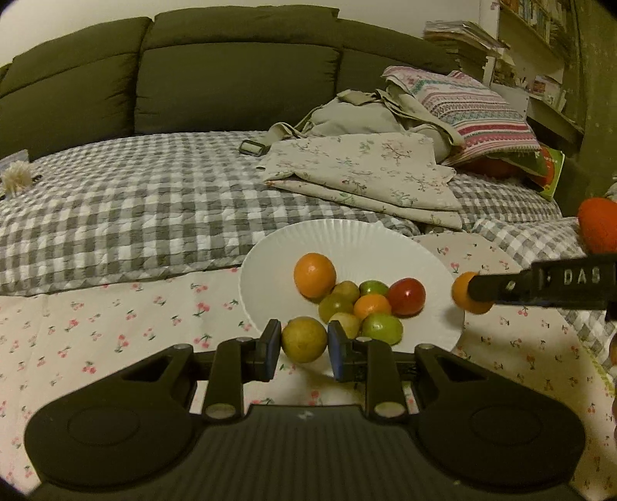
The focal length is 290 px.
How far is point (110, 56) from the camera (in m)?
0.52
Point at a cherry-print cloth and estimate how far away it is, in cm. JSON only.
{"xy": [534, 352], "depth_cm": 22.7}
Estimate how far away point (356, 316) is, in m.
0.25
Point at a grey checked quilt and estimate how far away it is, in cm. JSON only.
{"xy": [159, 205], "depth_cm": 30.3}
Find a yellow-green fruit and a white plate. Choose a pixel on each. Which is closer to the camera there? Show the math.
Yellow-green fruit: at (303, 338), depth: about 13.8 cm
White plate: at (363, 251), depth: about 32.5 cm
Depths: 13.8 < 32.5
Closer: yellow-green fruit
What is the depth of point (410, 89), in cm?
56.3
